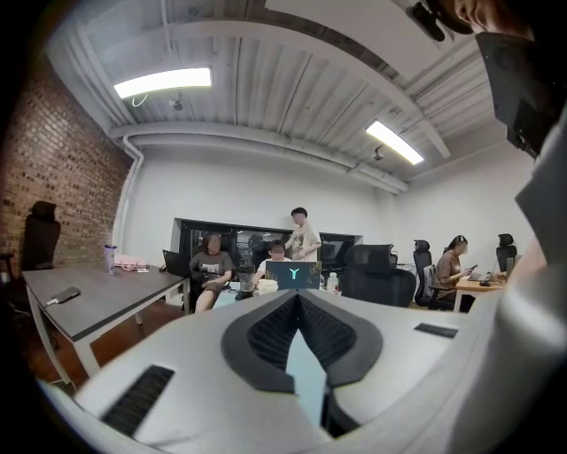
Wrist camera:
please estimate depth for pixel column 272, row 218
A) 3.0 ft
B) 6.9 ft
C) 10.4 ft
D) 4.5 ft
B)
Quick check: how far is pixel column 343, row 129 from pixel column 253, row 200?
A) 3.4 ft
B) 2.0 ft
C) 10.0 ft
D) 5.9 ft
D)
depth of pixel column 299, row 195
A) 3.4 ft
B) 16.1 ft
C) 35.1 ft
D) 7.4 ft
D)
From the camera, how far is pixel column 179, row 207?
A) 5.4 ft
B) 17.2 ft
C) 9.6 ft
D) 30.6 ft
A)
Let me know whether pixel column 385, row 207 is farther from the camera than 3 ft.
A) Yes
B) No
A)
